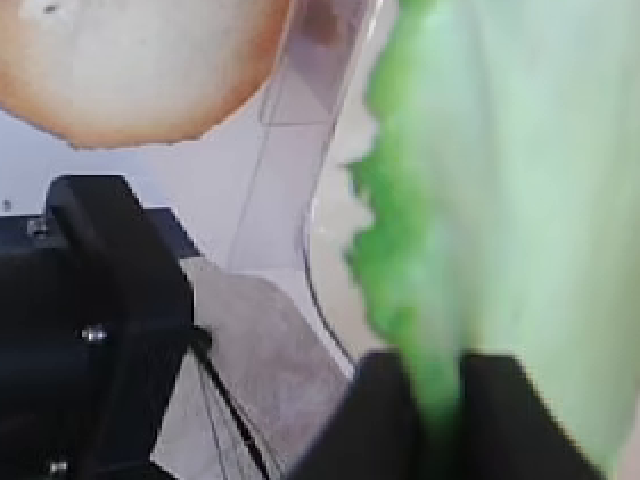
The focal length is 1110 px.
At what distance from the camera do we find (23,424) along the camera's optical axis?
45.9 centimetres

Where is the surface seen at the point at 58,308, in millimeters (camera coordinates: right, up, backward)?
(-102, -27, -455)

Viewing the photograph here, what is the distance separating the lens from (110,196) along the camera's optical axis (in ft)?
1.597

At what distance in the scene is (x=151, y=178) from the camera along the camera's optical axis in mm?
439

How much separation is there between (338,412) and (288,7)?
23.2cm

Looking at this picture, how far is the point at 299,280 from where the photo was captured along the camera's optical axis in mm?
350

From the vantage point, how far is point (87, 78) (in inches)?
11.99

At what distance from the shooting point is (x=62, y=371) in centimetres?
45.4

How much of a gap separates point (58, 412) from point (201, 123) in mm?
181

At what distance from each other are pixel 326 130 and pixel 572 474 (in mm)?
237

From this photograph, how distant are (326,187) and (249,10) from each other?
0.059 meters

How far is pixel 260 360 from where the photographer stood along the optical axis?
2291 millimetres

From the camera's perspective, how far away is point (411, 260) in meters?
0.116

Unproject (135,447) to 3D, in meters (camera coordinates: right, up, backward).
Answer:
(-0.076, -0.087, -0.483)

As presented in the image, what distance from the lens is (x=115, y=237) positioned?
46.5cm

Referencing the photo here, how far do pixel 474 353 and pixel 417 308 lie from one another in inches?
0.48

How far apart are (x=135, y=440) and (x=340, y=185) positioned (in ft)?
0.734

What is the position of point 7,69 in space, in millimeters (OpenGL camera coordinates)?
(-79, 44, -293)
